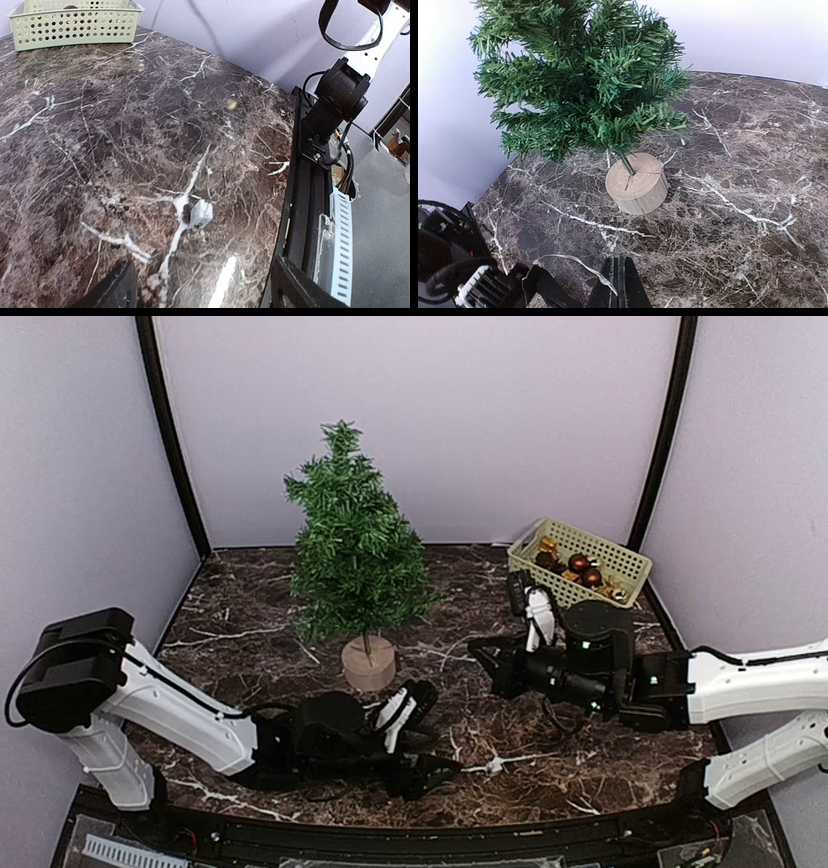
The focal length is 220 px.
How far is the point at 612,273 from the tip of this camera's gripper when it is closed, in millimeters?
19

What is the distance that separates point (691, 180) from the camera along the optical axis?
1.150ft

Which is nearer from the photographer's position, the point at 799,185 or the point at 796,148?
the point at 799,185

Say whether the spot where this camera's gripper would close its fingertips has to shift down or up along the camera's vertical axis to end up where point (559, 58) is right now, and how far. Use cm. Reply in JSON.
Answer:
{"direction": "up", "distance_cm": 13.1}

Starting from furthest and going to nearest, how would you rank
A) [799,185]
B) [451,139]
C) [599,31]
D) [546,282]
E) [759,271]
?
[451,139] > [799,185] > [759,271] > [546,282] > [599,31]

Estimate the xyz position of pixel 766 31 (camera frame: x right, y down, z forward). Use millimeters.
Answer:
(353, -289, 378)

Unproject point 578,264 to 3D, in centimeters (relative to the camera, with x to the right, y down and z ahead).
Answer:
(-6.4, 17.9, 32.7)

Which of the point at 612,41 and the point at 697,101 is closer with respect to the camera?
the point at 612,41

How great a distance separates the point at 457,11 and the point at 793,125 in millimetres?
909

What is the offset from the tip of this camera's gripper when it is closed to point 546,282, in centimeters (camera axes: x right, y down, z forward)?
(-7.1, 7.3, 9.0)

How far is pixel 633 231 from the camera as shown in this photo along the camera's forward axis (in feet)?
1.09

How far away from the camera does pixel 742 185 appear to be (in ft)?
0.99

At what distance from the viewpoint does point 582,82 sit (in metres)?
0.19

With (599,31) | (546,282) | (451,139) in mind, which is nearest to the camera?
(599,31)

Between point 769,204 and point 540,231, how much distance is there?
0.41 metres

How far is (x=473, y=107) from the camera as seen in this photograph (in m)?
0.57

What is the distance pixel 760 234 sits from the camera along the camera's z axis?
24.1 cm

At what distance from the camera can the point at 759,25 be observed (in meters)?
0.38

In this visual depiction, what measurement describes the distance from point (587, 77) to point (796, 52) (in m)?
0.51

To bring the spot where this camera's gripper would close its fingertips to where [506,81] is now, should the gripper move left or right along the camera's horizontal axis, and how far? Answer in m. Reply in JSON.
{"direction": "left", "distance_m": 0.096}

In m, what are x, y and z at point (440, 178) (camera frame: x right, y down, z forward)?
(-0.554, 0.074, 0.534)

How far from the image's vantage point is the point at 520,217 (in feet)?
1.51

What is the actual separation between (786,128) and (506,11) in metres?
0.45

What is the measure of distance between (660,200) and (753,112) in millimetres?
269

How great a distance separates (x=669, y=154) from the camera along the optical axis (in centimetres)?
41.1

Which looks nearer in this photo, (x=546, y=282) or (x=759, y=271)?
(x=546, y=282)

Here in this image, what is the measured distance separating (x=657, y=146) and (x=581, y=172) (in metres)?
0.17
